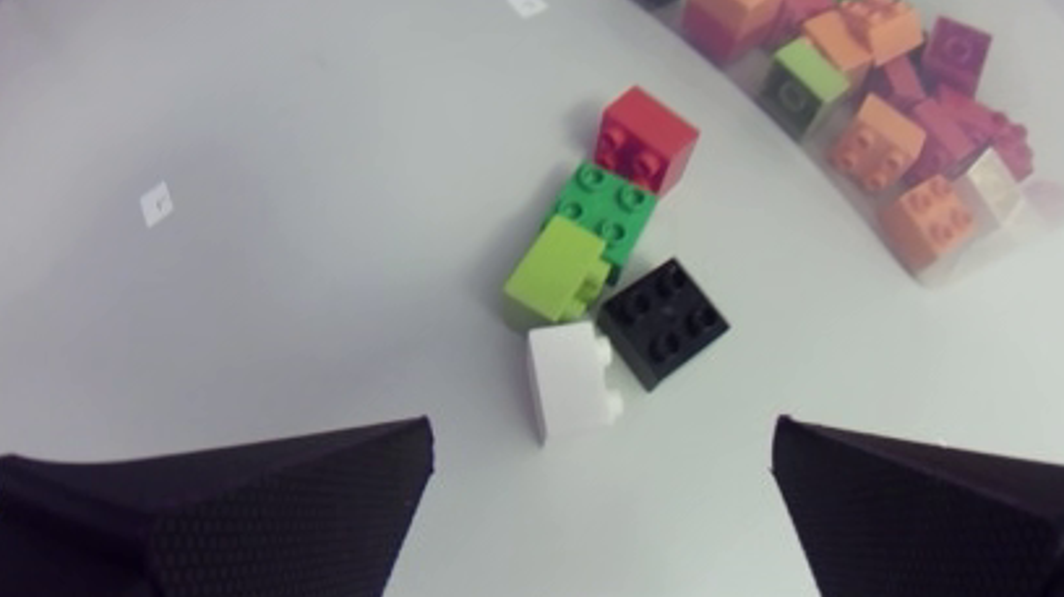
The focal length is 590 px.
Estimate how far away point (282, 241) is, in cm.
20.5
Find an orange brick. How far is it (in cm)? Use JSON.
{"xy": [874, 152], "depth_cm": 21.5}
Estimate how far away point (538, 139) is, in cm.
23.8
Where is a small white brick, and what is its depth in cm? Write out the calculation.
Position in the image: (577, 405)
Edges: (562, 326), (583, 431)
Size in the image = sqrt((583 - 562)**2 + (431 - 326)**2) = 107 px
Actual size ~ 3.1 cm
Depth = focal length * actual size / size in the image = 590 * 3.1 / 107 = 17.1 cm
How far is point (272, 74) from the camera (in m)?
0.235
